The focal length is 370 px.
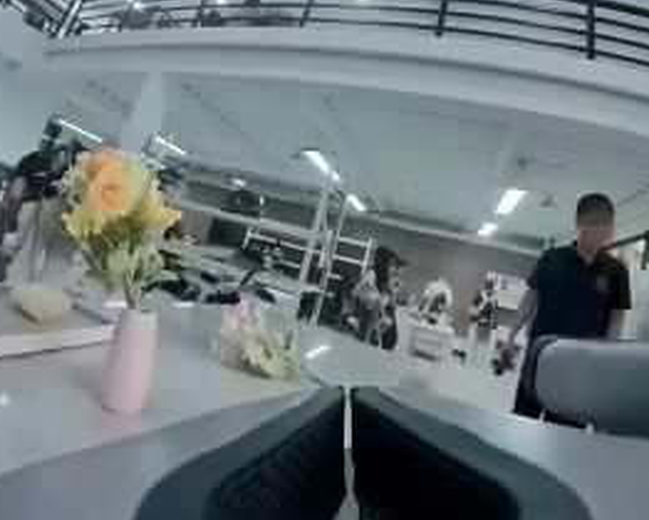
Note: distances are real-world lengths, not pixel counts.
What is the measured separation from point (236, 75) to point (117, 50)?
1.751m

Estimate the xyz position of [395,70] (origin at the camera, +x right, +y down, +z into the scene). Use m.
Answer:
(0.526, -1.417, 2.542)

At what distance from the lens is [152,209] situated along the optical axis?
0.401m

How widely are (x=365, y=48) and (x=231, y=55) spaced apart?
1256 mm

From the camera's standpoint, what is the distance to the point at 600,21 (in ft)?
7.428

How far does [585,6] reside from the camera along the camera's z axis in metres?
2.327

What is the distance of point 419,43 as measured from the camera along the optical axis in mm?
2419

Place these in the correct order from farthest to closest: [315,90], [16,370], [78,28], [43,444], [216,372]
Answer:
[78,28], [315,90], [216,372], [16,370], [43,444]

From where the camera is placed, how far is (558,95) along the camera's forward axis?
217.8 centimetres

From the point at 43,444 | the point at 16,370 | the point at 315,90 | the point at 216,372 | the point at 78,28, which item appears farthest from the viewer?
the point at 78,28

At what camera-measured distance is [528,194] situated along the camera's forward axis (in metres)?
4.205

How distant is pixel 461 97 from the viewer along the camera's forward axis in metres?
2.390

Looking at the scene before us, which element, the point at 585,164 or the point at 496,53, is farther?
the point at 585,164

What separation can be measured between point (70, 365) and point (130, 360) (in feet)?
0.494

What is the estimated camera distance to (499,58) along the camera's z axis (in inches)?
88.17

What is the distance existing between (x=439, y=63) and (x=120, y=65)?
10.872ft

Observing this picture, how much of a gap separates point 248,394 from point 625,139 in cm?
303.8

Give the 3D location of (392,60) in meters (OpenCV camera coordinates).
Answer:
(0.512, -1.506, 2.547)

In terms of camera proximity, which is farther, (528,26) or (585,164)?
(585,164)

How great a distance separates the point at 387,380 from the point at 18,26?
5.722 meters

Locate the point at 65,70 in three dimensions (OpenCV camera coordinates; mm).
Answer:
(-3270, -2253, 3785)

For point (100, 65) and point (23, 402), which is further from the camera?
point (100, 65)

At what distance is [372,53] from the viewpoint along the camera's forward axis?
254.2cm
